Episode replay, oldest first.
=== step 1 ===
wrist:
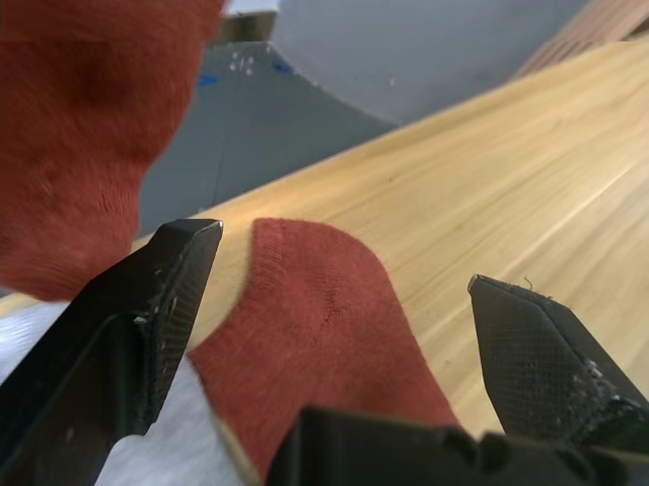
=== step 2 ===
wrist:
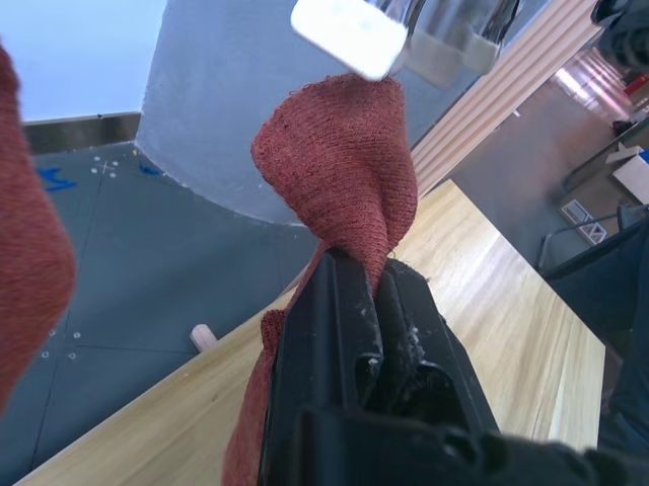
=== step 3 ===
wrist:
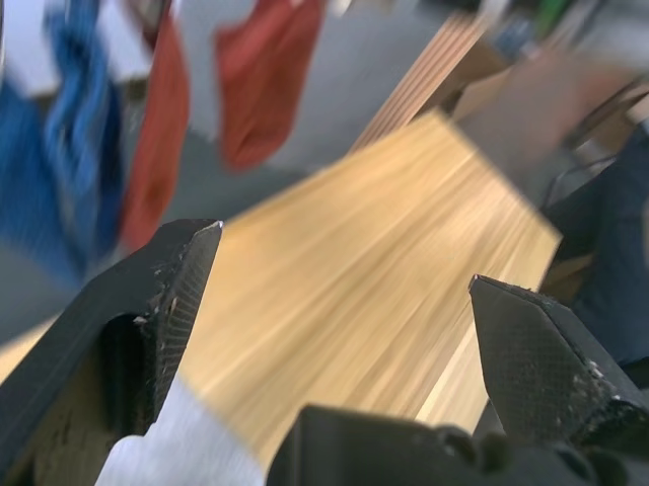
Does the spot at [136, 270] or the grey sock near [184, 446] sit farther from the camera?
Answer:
grey sock near [184, 446]
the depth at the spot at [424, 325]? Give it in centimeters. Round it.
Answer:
39
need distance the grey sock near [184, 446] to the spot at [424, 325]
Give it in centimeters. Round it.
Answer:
24
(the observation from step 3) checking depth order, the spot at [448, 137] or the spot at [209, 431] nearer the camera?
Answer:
spot at [209, 431]
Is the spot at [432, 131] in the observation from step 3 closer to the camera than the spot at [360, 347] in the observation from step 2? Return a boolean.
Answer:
false
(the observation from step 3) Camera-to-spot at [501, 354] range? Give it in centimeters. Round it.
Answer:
9
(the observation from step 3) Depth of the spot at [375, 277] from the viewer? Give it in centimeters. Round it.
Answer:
41
